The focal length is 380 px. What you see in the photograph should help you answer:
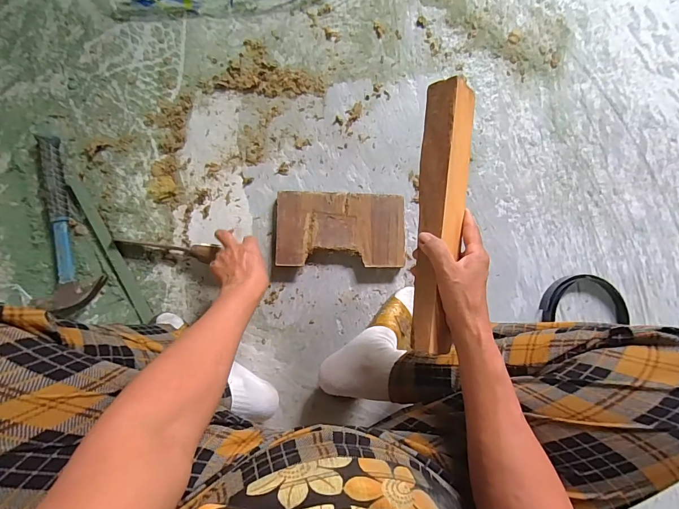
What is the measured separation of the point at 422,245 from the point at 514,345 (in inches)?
6.24

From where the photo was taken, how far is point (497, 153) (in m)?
0.693

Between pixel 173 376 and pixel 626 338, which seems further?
pixel 626 338

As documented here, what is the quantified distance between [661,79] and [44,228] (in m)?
1.132

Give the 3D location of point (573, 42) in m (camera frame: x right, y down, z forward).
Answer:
(0.448, -0.407, 0.722)

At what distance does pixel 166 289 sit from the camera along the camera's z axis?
1.950 ft

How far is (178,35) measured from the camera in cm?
62.0

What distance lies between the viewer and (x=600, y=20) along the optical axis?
729 mm

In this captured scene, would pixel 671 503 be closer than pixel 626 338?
No

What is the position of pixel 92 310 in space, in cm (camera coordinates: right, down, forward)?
(-37.6, 8.5, 57.3)

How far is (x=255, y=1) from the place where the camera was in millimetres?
644

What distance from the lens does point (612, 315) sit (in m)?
0.686

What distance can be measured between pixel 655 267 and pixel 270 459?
776 millimetres

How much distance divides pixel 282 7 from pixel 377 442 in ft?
2.254

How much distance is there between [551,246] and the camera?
2.275 feet

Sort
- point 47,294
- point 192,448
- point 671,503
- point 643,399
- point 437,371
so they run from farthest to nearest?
point 671,503 → point 47,294 → point 437,371 → point 643,399 → point 192,448

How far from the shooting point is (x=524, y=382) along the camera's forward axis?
15.35 inches

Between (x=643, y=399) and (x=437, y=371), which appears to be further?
(x=437, y=371)

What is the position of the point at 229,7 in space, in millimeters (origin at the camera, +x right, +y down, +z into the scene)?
(-187, -419, 636)

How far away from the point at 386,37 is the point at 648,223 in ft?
1.979

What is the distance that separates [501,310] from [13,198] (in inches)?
31.83

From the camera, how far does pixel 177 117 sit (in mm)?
613

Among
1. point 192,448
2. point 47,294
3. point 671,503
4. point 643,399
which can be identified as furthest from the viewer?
point 671,503
